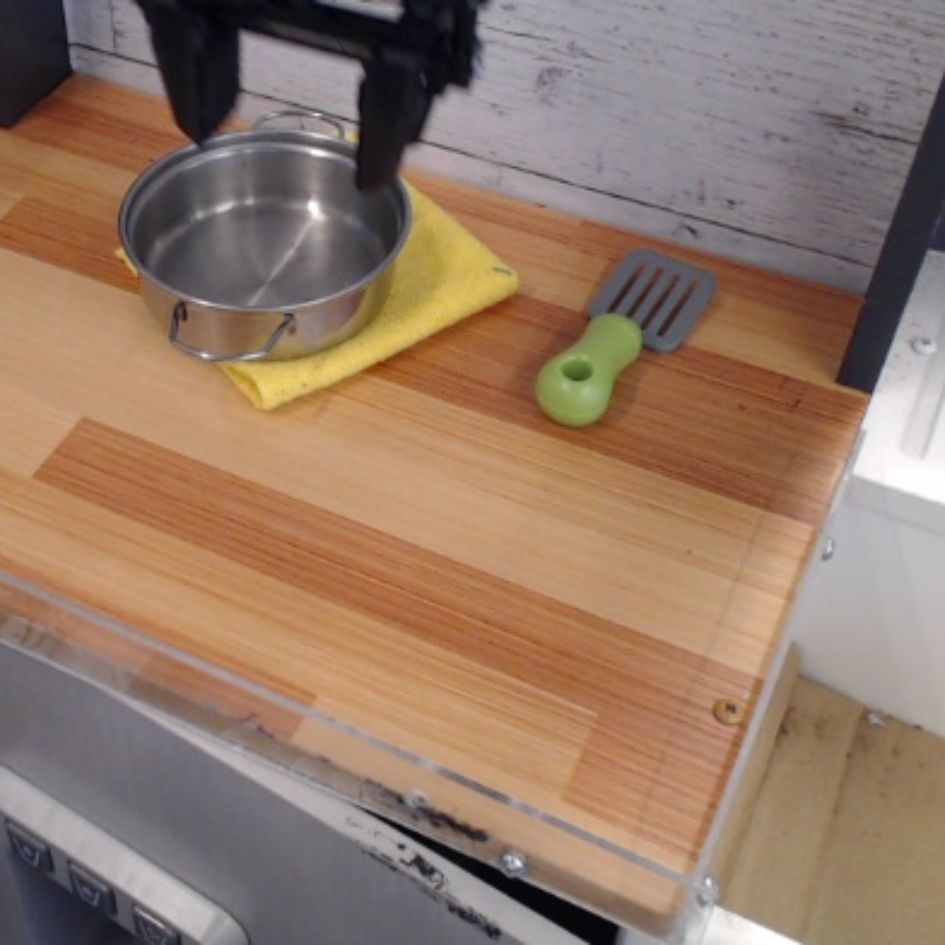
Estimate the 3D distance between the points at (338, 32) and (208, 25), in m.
0.040
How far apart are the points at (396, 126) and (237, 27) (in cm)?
5.3
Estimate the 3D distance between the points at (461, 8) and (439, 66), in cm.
2.1
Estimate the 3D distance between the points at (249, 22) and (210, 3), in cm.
1.2
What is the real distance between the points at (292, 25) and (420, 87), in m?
0.040
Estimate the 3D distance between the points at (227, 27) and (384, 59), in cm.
5.2
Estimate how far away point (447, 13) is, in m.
0.382
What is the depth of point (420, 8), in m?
0.381
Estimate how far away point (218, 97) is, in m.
0.431
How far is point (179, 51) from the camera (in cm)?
40.7
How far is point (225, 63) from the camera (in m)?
0.428
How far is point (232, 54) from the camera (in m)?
0.430
